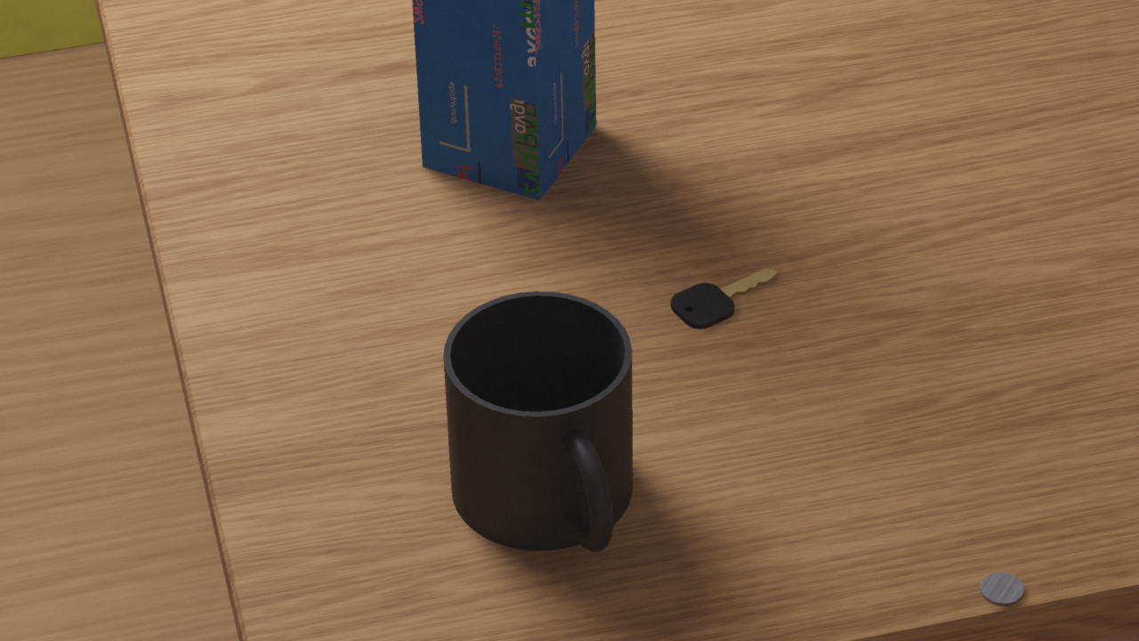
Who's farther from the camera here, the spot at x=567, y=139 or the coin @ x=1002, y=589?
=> the spot at x=567, y=139
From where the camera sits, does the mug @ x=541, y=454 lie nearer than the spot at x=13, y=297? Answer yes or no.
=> yes
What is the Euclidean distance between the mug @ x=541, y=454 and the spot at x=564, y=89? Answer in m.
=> about 0.27 m
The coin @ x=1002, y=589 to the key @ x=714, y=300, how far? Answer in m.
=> about 0.22 m
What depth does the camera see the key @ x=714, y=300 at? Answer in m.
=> about 1.49 m
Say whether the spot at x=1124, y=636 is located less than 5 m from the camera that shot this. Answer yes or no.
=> yes
